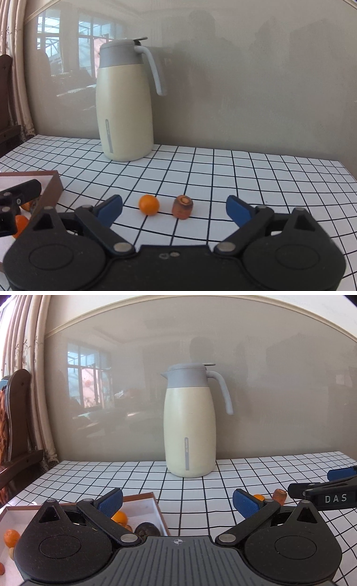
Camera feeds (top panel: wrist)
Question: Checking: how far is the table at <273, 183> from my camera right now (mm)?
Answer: 315 millimeters

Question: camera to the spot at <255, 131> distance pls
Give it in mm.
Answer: 439 millimeters

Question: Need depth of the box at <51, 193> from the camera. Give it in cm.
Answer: 24.1 centimeters

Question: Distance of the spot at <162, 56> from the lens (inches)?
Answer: 16.3 inches

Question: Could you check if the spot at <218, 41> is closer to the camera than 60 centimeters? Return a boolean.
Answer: true

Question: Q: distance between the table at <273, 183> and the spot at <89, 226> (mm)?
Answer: 346 millimeters

